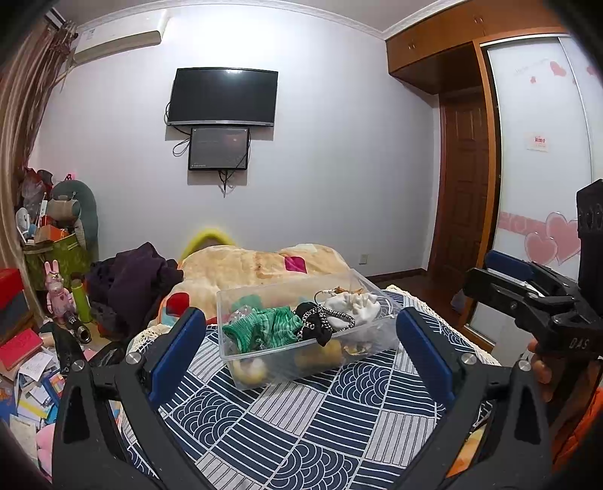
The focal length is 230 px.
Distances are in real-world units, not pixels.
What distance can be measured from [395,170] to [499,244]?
3.929 feet

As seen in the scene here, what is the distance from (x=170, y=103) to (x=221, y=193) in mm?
755

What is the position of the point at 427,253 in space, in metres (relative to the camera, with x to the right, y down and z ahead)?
(1.397, 0.107, 2.319)

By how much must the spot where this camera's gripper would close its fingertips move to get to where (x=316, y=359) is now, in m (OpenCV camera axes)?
(0.019, 0.115, 0.142)

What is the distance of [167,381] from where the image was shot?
68 mm

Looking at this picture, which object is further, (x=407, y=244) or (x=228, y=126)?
(x=407, y=244)

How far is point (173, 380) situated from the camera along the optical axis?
72mm

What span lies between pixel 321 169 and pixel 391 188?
0.726 metres

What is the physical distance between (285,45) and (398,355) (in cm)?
202.9

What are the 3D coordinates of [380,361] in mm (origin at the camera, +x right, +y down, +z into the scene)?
(118, 175, 300)

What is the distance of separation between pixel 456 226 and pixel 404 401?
221.4 centimetres

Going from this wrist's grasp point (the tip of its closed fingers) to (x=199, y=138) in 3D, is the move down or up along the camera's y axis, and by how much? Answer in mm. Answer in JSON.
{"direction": "up", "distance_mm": 719}

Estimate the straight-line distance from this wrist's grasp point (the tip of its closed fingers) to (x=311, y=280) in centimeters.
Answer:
29.3

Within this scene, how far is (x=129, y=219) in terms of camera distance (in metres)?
1.299

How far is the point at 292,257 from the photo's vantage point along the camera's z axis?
926mm

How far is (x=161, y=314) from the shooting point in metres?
0.578

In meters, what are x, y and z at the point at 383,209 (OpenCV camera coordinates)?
(0.736, -0.316, 2.000)

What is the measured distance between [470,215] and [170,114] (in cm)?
257.4

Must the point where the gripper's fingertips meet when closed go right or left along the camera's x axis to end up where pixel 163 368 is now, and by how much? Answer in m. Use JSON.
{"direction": "left", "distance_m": 0.052}

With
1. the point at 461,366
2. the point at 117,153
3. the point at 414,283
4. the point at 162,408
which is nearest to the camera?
the point at 461,366

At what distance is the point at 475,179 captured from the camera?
1.644 metres

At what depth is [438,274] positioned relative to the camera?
7.046ft

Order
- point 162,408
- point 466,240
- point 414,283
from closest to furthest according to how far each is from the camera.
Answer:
point 162,408, point 466,240, point 414,283

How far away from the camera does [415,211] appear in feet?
7.073

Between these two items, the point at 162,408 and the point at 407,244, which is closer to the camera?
the point at 162,408

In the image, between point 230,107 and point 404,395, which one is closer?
point 404,395

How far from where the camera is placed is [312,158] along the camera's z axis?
5.436 feet
